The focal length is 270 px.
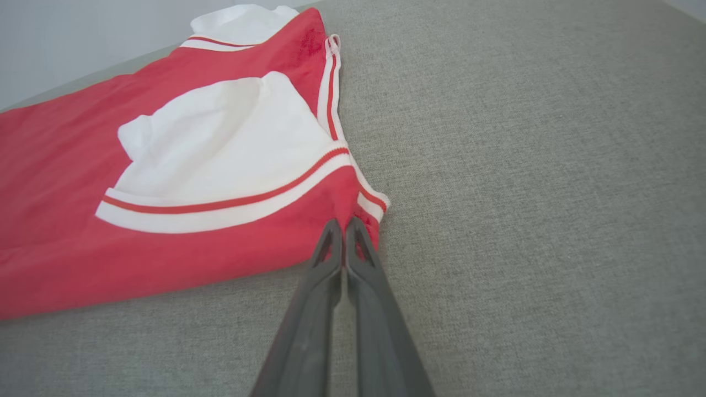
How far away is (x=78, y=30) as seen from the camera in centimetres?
47.7

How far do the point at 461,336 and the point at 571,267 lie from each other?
5.8cm

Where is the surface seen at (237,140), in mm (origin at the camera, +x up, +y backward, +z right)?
(47, -166, -71)

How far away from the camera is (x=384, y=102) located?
18.2 cm

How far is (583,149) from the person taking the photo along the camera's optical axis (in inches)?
5.55

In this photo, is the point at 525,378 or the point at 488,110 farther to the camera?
the point at 488,110

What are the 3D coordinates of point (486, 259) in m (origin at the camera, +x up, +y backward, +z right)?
(-0.020, -0.125, 0.062)

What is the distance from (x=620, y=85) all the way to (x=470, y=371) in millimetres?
193

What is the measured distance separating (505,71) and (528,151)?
0.07 meters

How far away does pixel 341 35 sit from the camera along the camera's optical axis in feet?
0.80

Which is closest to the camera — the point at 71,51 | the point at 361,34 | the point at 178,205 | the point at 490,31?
the point at 178,205

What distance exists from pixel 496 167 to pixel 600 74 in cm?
10.8

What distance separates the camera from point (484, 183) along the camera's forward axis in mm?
141

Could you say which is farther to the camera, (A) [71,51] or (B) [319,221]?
(A) [71,51]

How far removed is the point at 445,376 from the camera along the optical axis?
110 millimetres

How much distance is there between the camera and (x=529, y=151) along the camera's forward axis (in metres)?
0.15

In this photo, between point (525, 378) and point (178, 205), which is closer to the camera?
point (525, 378)

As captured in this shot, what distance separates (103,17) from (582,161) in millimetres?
747

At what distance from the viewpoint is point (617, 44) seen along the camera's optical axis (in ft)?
0.59

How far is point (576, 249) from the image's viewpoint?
0.393 ft

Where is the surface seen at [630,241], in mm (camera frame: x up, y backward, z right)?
(-11, -116, 125)

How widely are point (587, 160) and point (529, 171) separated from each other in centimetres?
3.1

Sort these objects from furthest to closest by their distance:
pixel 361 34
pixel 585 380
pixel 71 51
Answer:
pixel 71 51 > pixel 361 34 > pixel 585 380
